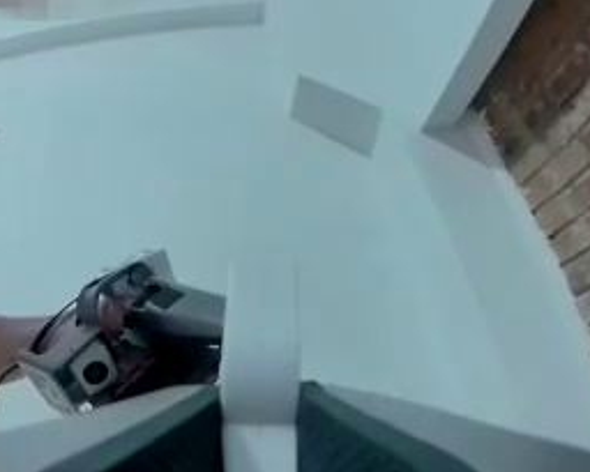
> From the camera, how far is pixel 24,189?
67.4 centimetres
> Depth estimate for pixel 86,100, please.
82.3 centimetres
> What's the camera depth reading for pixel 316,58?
77.9 centimetres
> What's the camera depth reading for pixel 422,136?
70.3 centimetres
